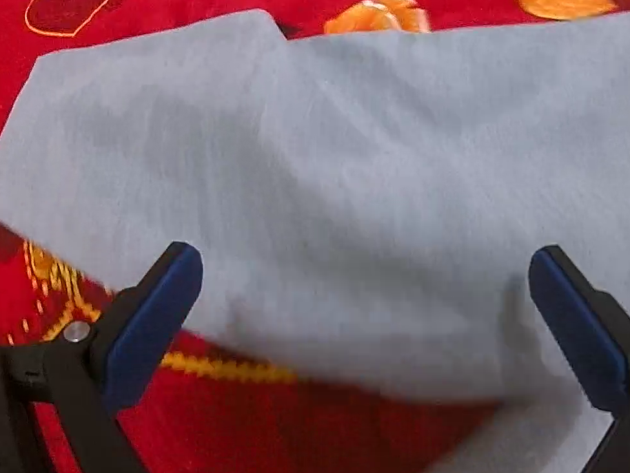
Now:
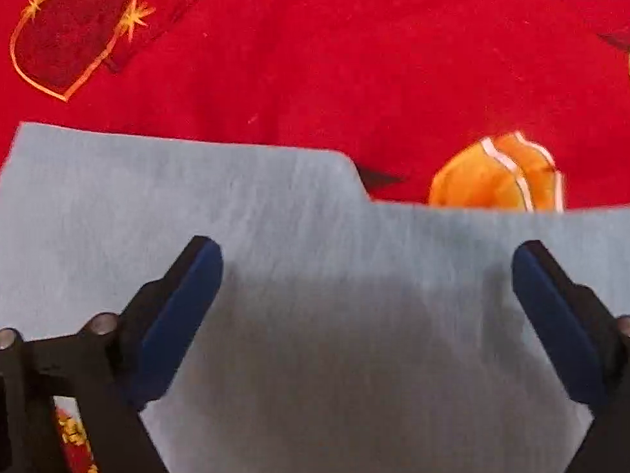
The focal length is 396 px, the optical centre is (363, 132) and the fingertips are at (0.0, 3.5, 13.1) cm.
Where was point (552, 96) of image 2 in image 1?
out of view
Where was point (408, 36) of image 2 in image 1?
out of view
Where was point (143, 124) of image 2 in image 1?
[132, 31]
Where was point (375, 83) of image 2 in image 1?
out of view
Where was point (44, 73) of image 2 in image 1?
[55, 24]
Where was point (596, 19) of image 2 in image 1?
out of view
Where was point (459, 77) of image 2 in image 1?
out of view
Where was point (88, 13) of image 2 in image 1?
out of view
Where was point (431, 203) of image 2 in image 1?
[326, 34]
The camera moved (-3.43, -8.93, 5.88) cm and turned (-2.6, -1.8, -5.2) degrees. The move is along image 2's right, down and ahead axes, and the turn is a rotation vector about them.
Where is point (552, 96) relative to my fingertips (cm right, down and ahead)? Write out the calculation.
In image 1: out of view, so can't triangulate
Depth ≈ 16.3 cm
Right of the camera ≈ 8.5 cm
Down from the camera ≈ -1.6 cm
From the fingertips = (right, down, depth) − fingertips = (8.5, -1.6, 16.3) − (0.0, 3.5, 13.1) = (8.5, -5.1, 3.2) cm
Between the fingers? no
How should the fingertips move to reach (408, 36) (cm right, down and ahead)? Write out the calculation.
In image 1: out of view, so can't triangulate
Depth ≈ 18.1 cm
Right of the camera = (x − centre x) × depth ÷ focal length = (408 − 363) × 18.1 ÷ 396 = 2.1 cm
Down from the camera = (y − centre y) × depth ÷ focal length = (36 − 132) × 18.1 ÷ 396 = -4.4 cm
From the fingertips = (right, down, depth) − fingertips = (2.1, -4.4, 18.1) − (0.0, 3.5, 13.1) = (2.1, -7.9, 5.0) cm
Between the fingers? no
